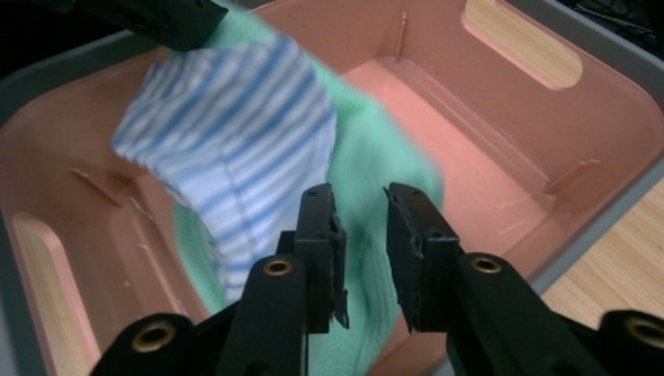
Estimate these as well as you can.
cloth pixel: <235, 133>
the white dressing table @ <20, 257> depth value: No white dressing table in view
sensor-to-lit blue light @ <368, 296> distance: Not in the image
